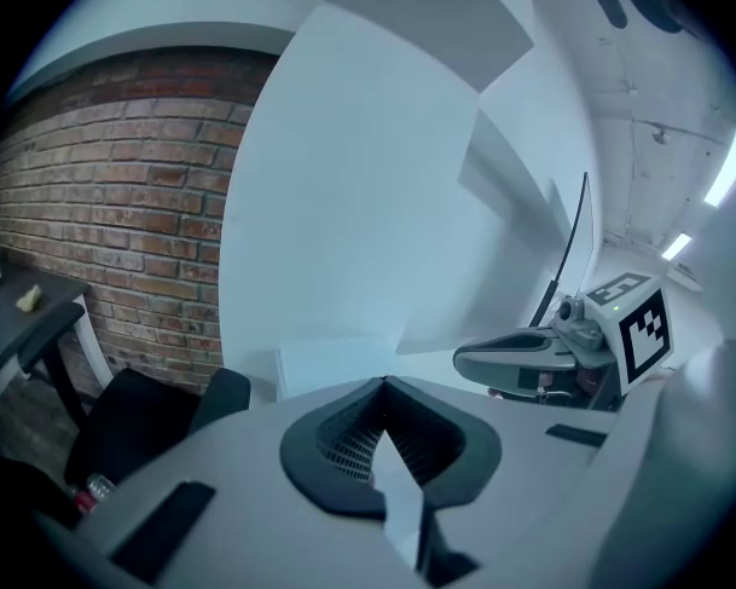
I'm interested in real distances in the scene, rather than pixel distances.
distance between the point at (311, 249) and the point at (387, 329) - 10 inches
camera distance the point at (311, 249) minus the point at (434, 431) - 10 inches
the point at (458, 292) distance from the point at (348, 328) - 24 inches
farther from viewpoint the point at (387, 329) vs the point at (458, 292) - The point at (458, 292)
the point at (328, 218) z distance from camera - 12 inches
